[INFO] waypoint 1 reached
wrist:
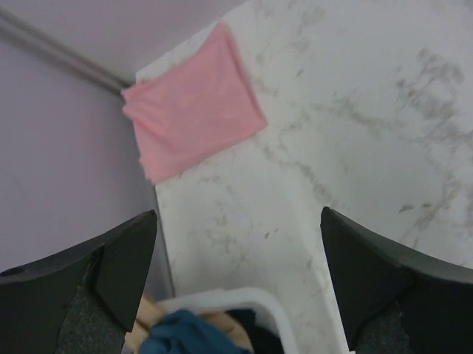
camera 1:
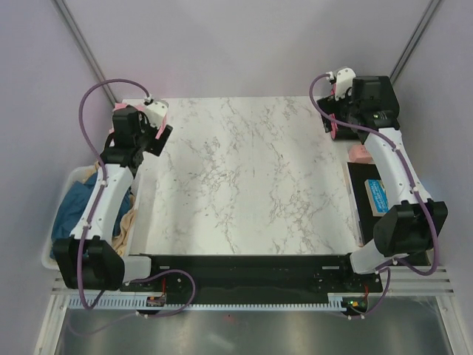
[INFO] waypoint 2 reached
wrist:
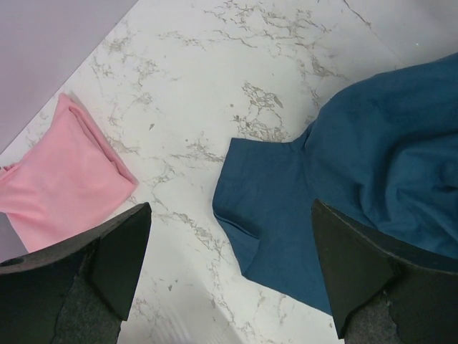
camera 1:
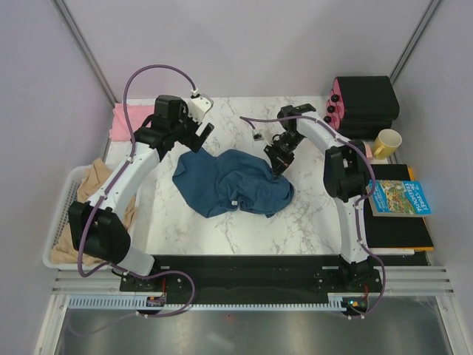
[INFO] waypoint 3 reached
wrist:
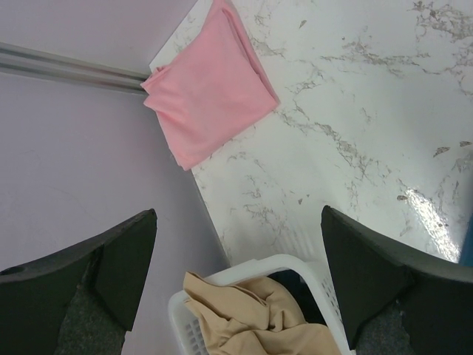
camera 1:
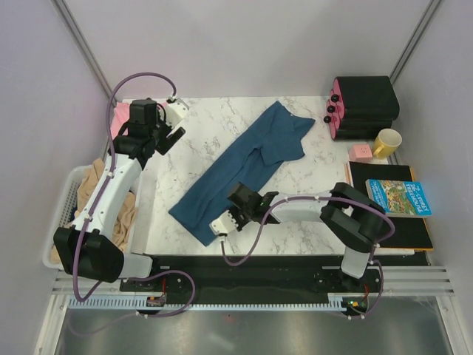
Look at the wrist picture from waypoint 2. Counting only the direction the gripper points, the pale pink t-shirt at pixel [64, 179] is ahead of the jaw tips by 18 cm.
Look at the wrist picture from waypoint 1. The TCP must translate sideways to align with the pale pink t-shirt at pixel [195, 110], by 7 cm to the left.
